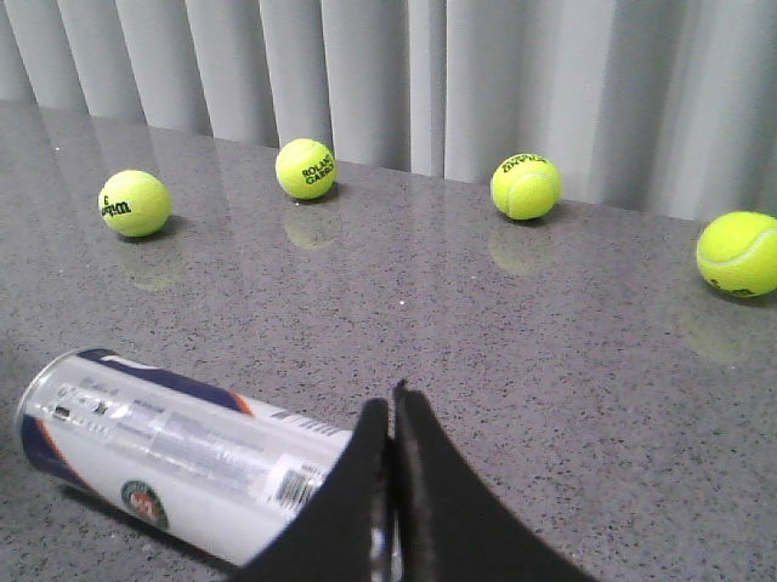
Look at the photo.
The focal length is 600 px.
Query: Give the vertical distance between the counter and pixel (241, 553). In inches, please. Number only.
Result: 1.4
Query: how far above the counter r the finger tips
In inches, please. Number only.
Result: 7.6
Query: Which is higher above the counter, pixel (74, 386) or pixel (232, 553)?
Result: pixel (74, 386)
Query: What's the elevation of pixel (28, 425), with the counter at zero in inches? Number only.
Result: 2.1
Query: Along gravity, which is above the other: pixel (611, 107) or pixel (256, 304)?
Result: pixel (611, 107)
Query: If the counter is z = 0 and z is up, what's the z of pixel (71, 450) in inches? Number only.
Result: 1.9
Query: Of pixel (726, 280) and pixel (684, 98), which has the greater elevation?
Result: pixel (684, 98)
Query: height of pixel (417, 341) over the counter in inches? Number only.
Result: 0.0
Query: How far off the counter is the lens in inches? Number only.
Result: 11.0
